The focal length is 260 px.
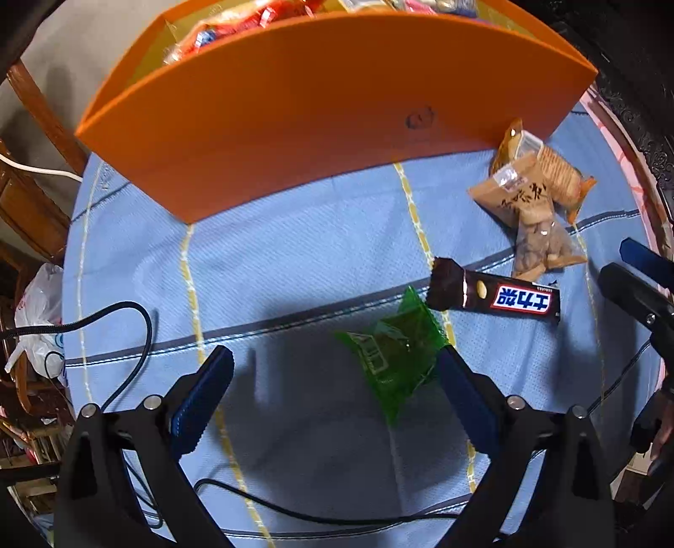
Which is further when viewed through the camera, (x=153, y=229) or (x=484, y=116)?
(x=153, y=229)

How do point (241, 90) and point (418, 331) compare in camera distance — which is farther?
point (418, 331)

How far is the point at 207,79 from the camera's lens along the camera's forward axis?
0.226 feet

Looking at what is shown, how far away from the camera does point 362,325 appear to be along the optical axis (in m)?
0.149

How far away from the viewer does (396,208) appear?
163mm

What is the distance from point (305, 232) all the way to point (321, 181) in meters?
0.039

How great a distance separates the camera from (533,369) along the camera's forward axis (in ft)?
0.437

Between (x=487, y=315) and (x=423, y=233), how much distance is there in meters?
0.068

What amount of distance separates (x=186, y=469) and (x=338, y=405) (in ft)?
0.435

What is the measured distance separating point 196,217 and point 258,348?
0.102 metres

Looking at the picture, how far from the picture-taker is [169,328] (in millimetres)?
153

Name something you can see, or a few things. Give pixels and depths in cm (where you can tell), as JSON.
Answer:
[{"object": "crinkly green plastic candy packet", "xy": [394, 358]}, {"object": "blue quilted cloth", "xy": [295, 261], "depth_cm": 15.8}, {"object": "brown paper peanut bag", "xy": [526, 218], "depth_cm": 12.8}, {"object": "glossy wrapper", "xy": [492, 295], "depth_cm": 13.2}, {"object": "orange-wrapped cracker pack", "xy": [551, 177]}, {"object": "tall orange cardboard box", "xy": [316, 114], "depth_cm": 10.8}]

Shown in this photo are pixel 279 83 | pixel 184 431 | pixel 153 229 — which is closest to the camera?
pixel 184 431

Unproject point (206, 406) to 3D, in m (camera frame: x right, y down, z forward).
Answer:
(-0.047, 0.047, 0.079)

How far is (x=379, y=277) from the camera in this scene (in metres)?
0.154

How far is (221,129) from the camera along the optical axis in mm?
99

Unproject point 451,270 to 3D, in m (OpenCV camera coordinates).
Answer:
(0.070, -0.004, 0.143)

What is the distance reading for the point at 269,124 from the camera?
10.6 centimetres
